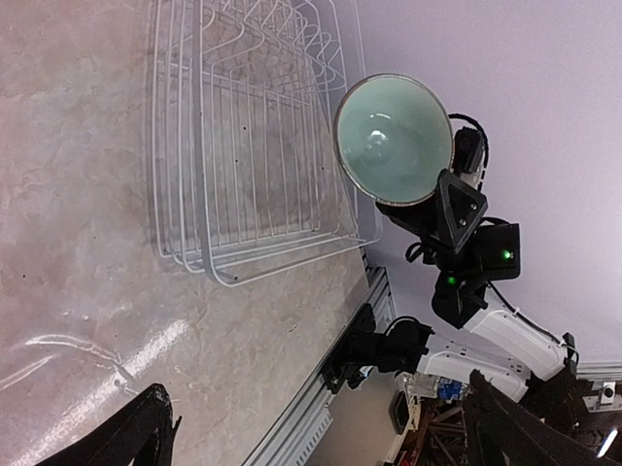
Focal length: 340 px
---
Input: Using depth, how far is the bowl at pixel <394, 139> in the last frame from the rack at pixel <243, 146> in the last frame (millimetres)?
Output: Approximately 200 millimetres.
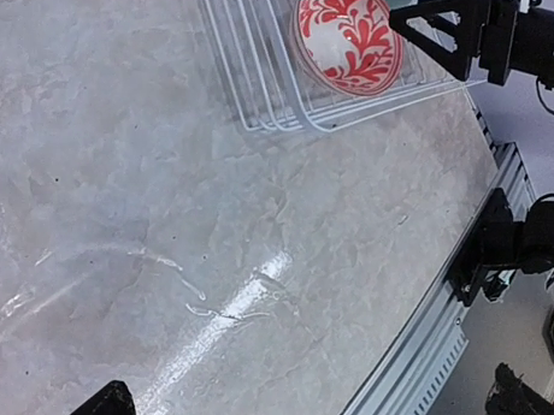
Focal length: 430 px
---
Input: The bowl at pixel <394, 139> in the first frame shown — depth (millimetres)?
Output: Approximately 306 millimetres.
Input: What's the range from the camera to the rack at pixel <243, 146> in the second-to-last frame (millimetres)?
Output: Approximately 420 millimetres.
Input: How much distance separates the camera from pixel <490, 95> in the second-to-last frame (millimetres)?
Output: Approximately 493 millimetres.
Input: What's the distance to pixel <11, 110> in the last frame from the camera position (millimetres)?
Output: Approximately 262 millimetres.
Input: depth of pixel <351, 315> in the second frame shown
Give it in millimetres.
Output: Approximately 427 millimetres.
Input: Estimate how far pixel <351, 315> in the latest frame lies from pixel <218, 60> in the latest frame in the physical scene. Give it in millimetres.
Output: Approximately 282 millimetres.
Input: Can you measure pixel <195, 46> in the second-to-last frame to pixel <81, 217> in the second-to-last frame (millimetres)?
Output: Approximately 237 millimetres.
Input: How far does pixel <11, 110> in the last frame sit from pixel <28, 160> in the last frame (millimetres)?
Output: Approximately 40 millimetres.
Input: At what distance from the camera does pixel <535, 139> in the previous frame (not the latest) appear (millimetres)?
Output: Approximately 482 millimetres.
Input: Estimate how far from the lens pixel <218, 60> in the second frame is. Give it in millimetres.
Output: Approximately 358 millimetres.
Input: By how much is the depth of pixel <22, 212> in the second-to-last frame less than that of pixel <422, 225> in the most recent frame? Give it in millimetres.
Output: 295 millimetres.
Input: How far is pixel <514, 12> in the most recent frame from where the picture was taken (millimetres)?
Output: Approximately 251 millimetres.
